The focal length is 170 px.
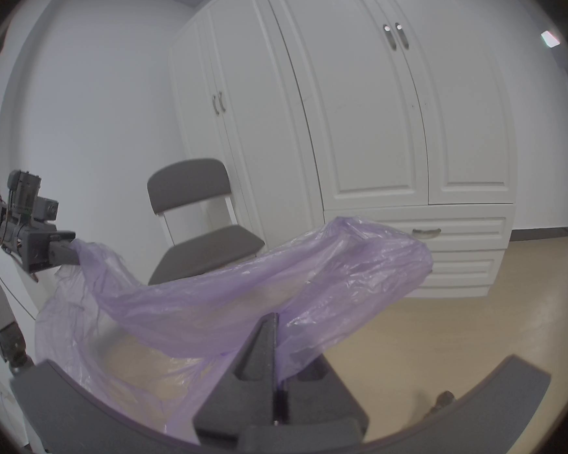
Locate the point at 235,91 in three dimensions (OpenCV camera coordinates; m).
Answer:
(-0.216, -0.623, 0.630)

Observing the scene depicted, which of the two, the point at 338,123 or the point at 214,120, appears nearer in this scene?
the point at 338,123

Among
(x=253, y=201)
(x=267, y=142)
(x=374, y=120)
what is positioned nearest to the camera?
(x=374, y=120)

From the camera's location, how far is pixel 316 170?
24.98 inches

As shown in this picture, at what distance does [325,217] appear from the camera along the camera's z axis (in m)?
0.69

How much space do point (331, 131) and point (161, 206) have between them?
2.543 feet

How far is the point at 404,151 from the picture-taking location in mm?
469

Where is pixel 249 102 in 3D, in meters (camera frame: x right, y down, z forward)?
(-0.145, -0.544, 0.629)

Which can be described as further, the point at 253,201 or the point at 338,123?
the point at 253,201

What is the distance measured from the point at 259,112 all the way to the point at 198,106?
16.77 inches

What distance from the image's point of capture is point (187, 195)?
0.70 m

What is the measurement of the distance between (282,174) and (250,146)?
203mm

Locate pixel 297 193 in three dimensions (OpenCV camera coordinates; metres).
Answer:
(0.059, -0.140, 0.710)

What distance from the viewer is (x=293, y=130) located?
60.7 centimetres

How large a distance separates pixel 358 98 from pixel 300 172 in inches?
13.75

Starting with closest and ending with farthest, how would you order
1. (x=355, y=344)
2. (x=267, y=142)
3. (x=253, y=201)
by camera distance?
1. (x=355, y=344)
2. (x=267, y=142)
3. (x=253, y=201)

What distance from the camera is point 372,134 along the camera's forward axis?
0.49 metres

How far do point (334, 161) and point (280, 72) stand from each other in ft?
1.39

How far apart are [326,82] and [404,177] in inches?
16.94

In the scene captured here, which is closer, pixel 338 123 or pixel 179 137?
pixel 338 123

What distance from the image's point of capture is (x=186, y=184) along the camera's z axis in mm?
693

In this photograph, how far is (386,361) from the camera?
43.1 cm

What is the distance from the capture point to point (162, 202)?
65.2 cm
